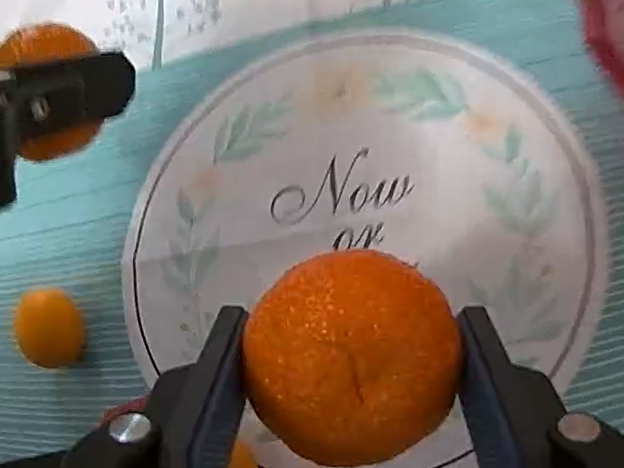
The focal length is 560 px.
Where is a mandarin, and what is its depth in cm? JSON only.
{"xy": [352, 347], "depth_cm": 9.9}
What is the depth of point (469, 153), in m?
0.227
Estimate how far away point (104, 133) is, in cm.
27.8
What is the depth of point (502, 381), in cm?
9.1
